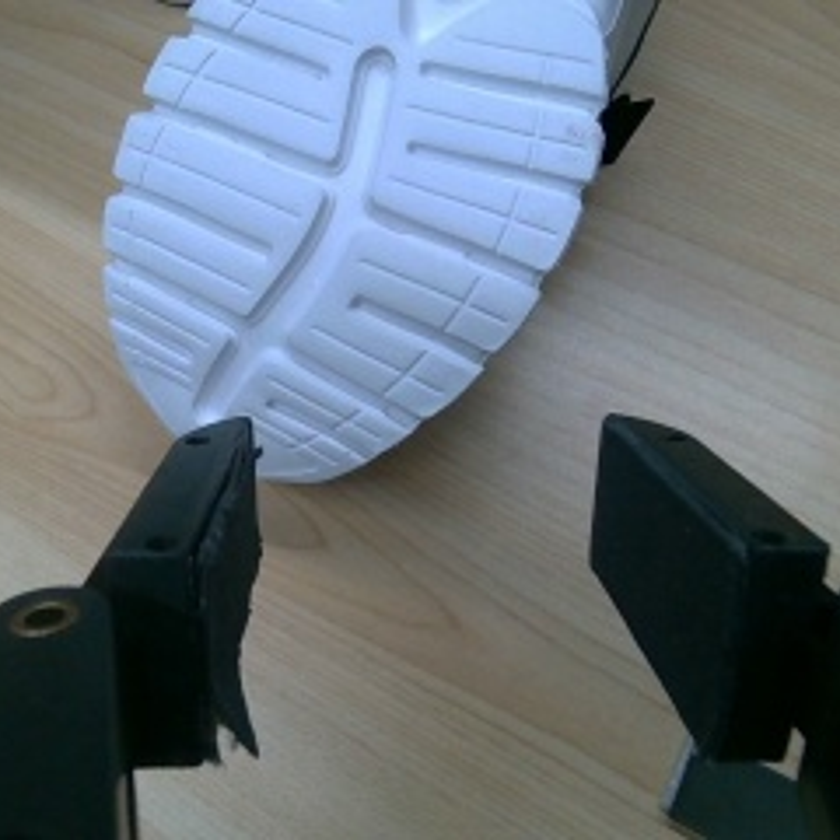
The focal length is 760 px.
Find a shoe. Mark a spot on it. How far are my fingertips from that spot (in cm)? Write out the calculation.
Where the fingertips would meet: pixel (423, 464), depth ≈ 11.2 cm
Shoe: pixel (362, 148), depth ≈ 15.8 cm
Forward = object depth - fingertip depth = 15.8 - 11.2 = 4.6 cm
Right of the fingertips ≈ -0.9 cm
Down from the fingertips ≈ -6.3 cm
Distance = √(forward² + right² + down²) = √(4.6² + (-0.9)² + (-6.3)²) = 7.9 cm
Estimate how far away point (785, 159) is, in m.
0.231
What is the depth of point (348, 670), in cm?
19.0
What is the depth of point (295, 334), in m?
0.164
